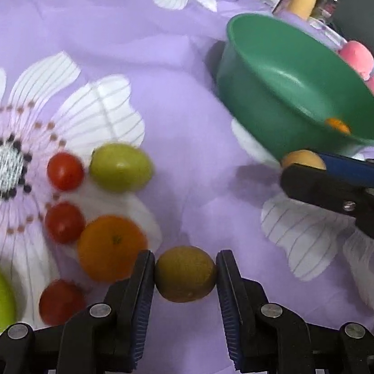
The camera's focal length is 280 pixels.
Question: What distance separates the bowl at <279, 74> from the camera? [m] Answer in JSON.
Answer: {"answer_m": 0.347}

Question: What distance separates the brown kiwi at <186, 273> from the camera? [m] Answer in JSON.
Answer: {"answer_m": 0.109}

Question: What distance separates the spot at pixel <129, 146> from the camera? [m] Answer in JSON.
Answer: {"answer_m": 0.194}

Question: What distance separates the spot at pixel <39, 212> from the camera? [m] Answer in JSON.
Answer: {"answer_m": 0.179}

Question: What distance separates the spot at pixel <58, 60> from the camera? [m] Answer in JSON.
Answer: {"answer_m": 0.231}

